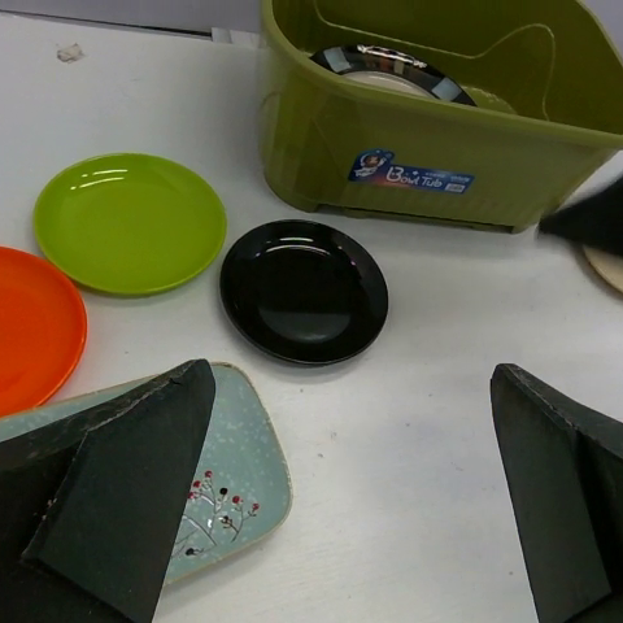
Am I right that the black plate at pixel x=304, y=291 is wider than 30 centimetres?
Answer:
no
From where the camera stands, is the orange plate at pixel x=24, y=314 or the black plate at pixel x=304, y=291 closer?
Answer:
the orange plate
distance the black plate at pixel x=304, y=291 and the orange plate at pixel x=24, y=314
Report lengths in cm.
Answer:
around 21.8 centimetres
